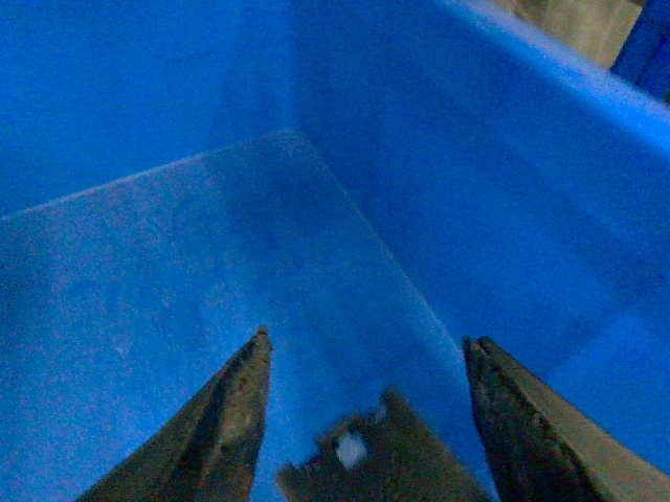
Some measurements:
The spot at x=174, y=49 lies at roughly 0.281 meters from the camera.
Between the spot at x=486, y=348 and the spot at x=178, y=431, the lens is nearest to the spot at x=178, y=431.
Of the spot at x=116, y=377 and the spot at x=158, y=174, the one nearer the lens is the spot at x=116, y=377.
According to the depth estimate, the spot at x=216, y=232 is 0.311 meters from the camera.
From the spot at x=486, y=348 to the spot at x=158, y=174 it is 0.318 meters.
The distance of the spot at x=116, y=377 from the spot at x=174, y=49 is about 0.217 meters.
